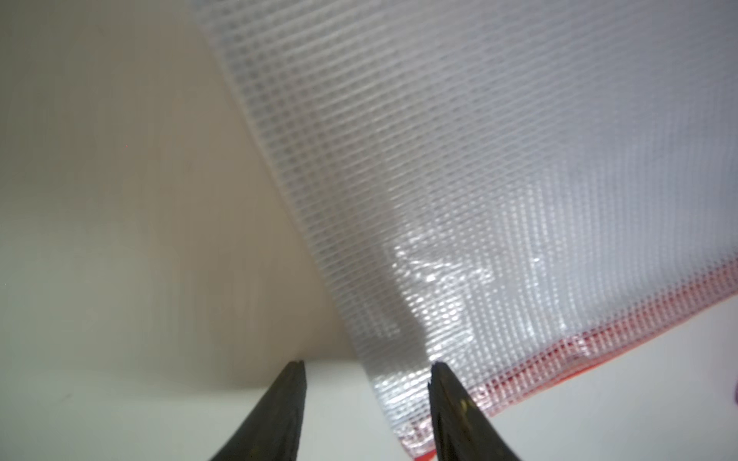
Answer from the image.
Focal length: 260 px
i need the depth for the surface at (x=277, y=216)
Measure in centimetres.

8.1 centimetres

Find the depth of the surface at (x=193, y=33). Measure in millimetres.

64 millimetres

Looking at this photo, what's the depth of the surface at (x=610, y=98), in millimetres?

83 millimetres

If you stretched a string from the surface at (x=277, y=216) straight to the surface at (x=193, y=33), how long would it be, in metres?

0.048 metres

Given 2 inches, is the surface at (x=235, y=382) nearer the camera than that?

no

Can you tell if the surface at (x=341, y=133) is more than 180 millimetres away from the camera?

no

